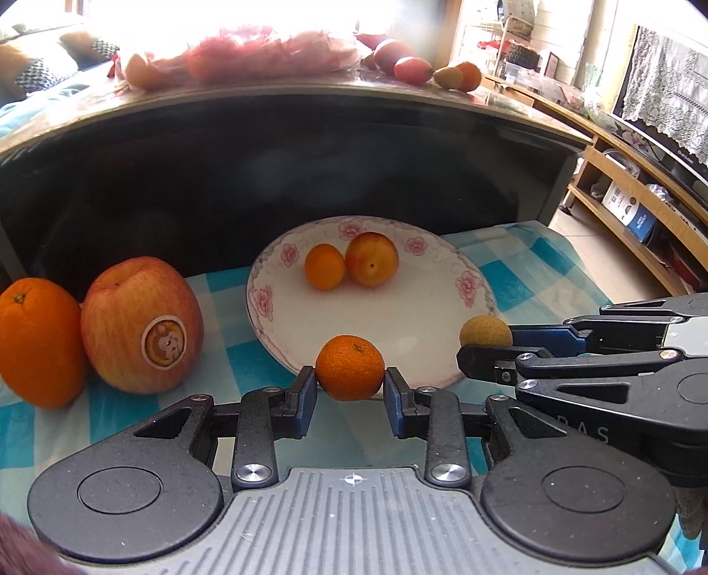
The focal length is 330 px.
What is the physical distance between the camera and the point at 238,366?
0.210 m

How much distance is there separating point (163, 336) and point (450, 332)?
192 mm

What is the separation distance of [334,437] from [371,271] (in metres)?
0.125

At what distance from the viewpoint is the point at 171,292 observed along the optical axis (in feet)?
0.513

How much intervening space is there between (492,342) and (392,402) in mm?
75

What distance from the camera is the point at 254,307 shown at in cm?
20.8

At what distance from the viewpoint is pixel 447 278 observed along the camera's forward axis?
27.3 cm

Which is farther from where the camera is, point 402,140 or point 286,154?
point 402,140

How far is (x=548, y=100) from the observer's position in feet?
3.471

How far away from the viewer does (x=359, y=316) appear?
24.8cm

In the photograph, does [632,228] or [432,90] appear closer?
[432,90]

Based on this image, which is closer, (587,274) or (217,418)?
(217,418)

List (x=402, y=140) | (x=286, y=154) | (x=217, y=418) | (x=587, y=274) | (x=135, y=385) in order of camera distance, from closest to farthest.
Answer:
(x=217, y=418), (x=135, y=385), (x=286, y=154), (x=402, y=140), (x=587, y=274)

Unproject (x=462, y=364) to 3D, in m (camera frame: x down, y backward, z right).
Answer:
(0.034, -0.165, 0.056)

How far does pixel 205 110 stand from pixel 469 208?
272 mm

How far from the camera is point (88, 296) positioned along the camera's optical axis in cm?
13.6

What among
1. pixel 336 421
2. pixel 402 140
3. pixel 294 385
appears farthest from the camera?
pixel 402 140

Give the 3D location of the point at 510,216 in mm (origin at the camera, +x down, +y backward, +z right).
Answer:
(-102, -365, 189)

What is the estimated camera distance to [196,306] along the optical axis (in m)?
0.181

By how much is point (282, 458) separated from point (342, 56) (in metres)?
0.314

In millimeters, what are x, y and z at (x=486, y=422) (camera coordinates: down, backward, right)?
(38, -92, 40)

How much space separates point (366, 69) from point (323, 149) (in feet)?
0.434

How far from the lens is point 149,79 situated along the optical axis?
0.528ft
